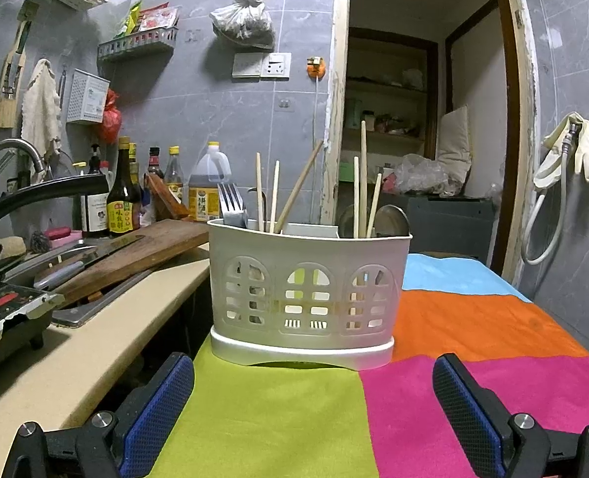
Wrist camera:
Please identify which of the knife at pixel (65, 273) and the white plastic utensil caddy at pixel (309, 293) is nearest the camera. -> The white plastic utensil caddy.
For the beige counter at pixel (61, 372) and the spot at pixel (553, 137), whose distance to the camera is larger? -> The spot at pixel (553, 137).
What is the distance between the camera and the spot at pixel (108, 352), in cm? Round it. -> 24 cm.
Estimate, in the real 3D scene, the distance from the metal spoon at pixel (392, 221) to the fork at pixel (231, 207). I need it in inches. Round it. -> 6 in.
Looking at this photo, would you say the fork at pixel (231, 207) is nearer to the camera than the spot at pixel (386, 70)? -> Yes.
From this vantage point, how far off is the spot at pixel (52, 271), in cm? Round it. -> 45 cm.
